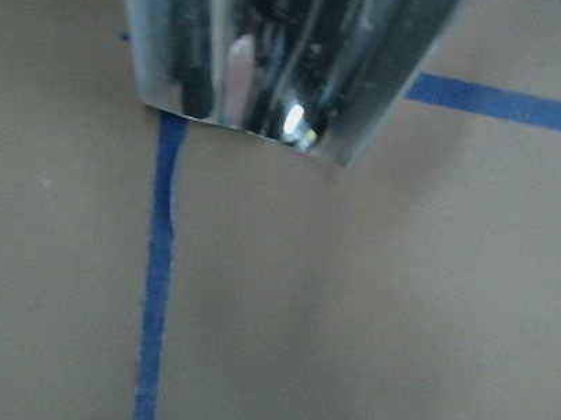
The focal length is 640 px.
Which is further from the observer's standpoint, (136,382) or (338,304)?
(136,382)

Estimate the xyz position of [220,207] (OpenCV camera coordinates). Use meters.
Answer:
(-0.022, -0.001, 0.237)

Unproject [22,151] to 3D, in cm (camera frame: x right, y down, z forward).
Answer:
(-9.4, -2.1, 23.5)

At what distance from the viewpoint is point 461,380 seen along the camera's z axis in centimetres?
26.4

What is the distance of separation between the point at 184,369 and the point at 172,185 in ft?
0.29

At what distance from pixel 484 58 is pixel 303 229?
0.09 m

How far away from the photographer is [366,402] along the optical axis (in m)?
0.28

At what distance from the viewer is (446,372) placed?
0.862ft

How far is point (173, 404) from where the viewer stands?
0.952ft

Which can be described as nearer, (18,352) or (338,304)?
(338,304)

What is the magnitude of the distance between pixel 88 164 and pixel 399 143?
0.11m

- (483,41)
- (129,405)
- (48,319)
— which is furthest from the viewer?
(129,405)

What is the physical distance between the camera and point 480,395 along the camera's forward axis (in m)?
0.27

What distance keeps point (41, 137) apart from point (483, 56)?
0.509ft

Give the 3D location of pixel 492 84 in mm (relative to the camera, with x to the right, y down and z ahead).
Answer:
(69, -41, 202)

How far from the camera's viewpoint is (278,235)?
24.0 cm

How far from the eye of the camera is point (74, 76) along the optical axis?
0.715 feet

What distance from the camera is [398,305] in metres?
0.25

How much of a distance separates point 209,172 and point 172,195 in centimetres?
1.8

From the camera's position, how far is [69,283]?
0.864 ft

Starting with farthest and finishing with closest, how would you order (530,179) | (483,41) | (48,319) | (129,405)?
1. (129,405)
2. (48,319)
3. (530,179)
4. (483,41)

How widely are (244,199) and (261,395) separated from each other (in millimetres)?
98

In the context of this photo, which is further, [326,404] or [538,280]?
[326,404]
